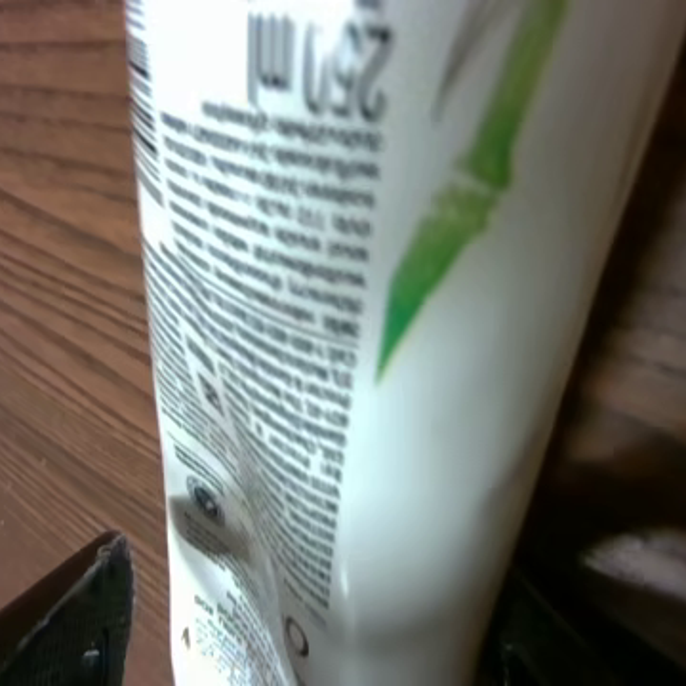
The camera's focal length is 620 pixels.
What two moves in the plane normal to the approach direction would put the TCP in line with the tube located at x=347, y=286? A rough figure will do.
Answer:
Right by 0.00 m, up by 0.05 m
